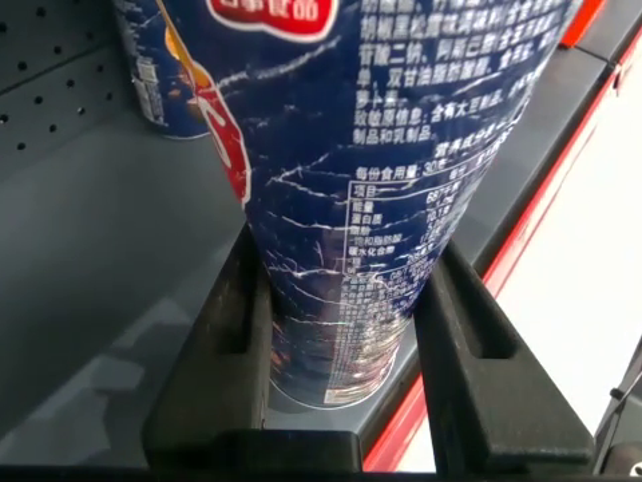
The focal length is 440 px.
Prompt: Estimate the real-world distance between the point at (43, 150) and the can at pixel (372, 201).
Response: 12.8 inches

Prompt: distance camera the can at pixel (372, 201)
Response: 2.5 inches

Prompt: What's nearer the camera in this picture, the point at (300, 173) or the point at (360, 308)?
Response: the point at (300, 173)

